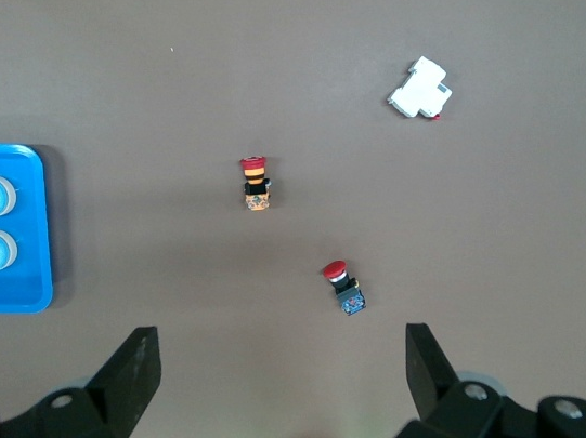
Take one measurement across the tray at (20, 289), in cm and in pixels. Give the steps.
Real size ≈ 26.4 cm
Edges: (7, 144), (7, 313)
Size in pixels = 313 - 144 = 169 px
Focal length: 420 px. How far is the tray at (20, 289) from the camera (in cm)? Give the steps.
Depth = focal length · real size / size in pixels = 420 · 26.4 / 169 = 65.6 cm
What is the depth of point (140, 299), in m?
0.673
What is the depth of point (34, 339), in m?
0.686
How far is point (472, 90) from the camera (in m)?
0.621
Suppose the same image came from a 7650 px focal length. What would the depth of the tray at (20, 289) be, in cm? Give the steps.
Depth = focal length · real size / size in pixels = 7650 · 26.4 / 169 = 1195.0 cm
